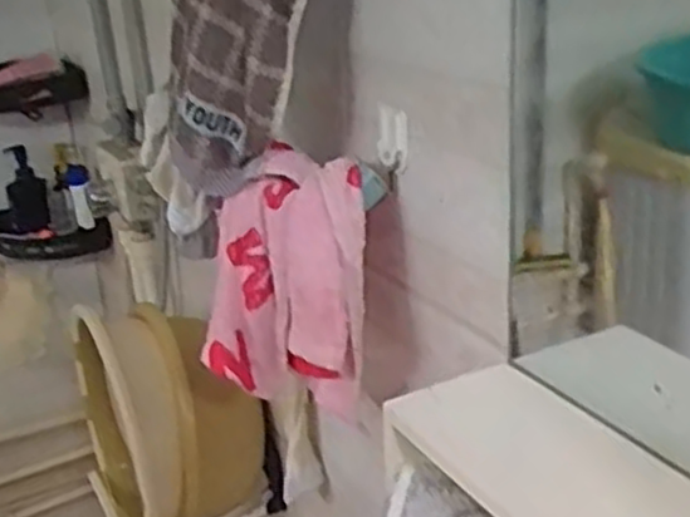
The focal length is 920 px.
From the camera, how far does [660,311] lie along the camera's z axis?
237.1 cm

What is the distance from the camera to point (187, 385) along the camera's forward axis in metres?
1.077

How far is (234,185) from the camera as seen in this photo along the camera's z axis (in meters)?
0.753

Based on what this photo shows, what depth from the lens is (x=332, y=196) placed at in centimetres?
68.7

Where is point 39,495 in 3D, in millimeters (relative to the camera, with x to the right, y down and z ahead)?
(-671, 520, 1977)

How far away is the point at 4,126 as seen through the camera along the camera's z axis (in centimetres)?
166.5

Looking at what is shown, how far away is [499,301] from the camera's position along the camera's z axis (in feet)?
1.950

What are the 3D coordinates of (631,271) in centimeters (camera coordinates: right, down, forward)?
(72.5, 3.5, 238.6)

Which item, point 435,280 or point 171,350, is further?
point 171,350

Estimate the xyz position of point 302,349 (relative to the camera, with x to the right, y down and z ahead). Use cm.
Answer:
(-3.3, 7.0, 70.9)

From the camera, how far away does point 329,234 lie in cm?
67.8

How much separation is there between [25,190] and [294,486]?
0.969 metres

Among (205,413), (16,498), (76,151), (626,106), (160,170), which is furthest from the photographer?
(626,106)

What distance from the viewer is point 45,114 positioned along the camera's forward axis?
5.341 feet

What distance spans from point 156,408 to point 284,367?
392mm

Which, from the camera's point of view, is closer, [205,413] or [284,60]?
[284,60]

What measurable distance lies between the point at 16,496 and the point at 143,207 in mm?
975

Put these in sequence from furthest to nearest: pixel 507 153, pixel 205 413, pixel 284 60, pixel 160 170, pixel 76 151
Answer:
pixel 76 151
pixel 205 413
pixel 160 170
pixel 284 60
pixel 507 153

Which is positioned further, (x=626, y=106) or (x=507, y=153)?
(x=626, y=106)

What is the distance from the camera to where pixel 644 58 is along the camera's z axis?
80.40 inches

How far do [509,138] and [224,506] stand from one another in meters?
0.696

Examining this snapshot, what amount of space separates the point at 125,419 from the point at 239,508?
0.179m

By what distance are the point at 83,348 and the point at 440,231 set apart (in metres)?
0.650
